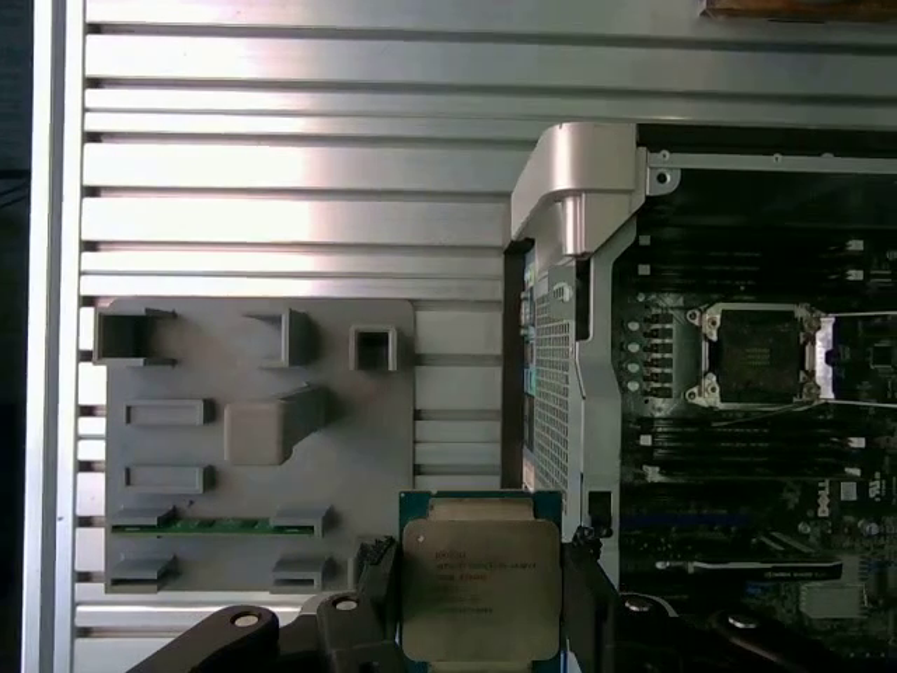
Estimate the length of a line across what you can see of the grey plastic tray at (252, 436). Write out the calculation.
Physical size ≈ 21.6 cm
Edges: (108, 445), (412, 445)
Apparent size = 412 - 108 = 304 px
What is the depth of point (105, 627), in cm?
39.6
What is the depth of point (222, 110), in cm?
40.2
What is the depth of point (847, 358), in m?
0.392
